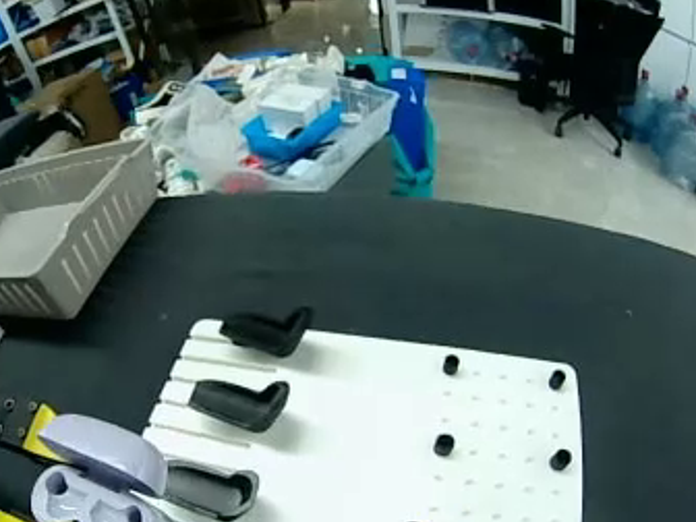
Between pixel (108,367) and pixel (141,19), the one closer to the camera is pixel (108,367).
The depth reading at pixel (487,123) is 2.41 m.
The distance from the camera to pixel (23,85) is 3.09 m.
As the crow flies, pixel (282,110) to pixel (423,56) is 2.64 m.
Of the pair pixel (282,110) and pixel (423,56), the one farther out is pixel (423,56).
